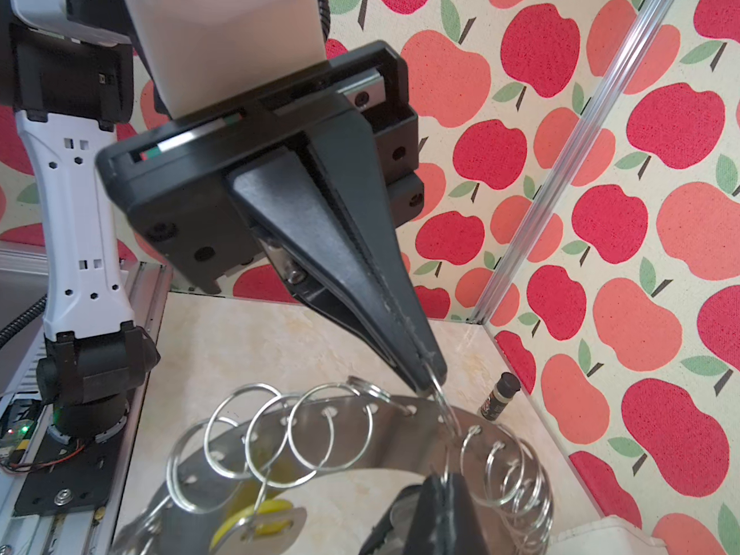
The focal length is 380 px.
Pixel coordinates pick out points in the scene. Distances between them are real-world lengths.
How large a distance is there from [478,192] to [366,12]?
1.299 ft

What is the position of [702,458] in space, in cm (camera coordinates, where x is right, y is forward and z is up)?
(53.1, 52.5, -27.3)

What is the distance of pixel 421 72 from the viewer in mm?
672

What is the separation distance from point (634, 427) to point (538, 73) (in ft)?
2.179

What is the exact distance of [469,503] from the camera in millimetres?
79

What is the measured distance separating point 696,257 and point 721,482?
0.339 m

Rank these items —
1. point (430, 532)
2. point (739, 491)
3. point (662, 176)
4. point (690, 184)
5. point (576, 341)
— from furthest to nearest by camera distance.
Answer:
point (576, 341) → point (662, 176) → point (690, 184) → point (739, 491) → point (430, 532)

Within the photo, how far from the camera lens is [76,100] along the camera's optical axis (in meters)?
0.398

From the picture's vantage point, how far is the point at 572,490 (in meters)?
0.655

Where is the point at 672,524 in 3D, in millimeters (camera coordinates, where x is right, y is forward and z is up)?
(502, 554, -387)

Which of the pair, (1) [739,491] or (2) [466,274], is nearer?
(1) [739,491]

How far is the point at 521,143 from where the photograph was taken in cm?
79.3

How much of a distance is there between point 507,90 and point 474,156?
0.136 metres

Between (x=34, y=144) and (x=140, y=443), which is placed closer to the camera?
(x=34, y=144)

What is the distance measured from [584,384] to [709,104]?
1.791 ft

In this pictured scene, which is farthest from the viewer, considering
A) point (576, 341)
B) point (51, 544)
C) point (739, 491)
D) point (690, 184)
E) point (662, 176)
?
point (576, 341)

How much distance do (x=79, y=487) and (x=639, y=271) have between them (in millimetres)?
864

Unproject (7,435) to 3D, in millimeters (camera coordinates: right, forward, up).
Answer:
(-375, 492, -158)

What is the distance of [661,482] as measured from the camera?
0.578 metres

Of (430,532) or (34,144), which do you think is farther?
(34,144)

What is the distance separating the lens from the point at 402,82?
0.476 ft

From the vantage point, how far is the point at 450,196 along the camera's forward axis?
0.831 m

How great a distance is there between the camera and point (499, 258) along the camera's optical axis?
3.184ft
